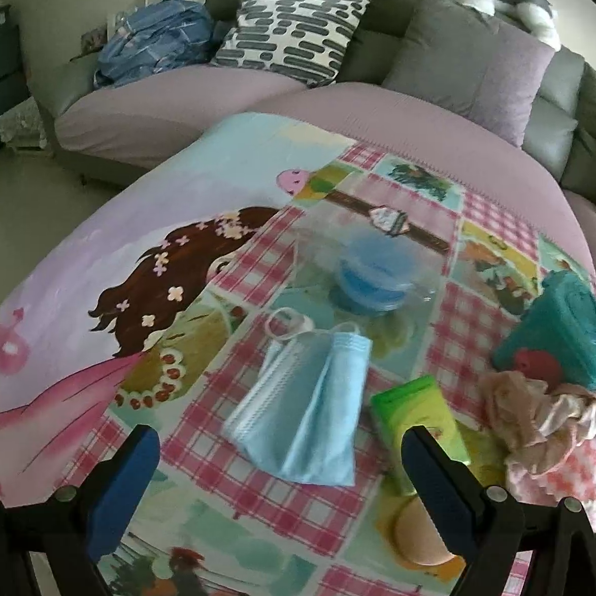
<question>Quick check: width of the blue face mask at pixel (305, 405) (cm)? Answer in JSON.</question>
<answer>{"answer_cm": 7}</answer>
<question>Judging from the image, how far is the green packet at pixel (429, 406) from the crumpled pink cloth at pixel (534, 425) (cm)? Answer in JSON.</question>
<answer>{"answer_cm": 8}</answer>
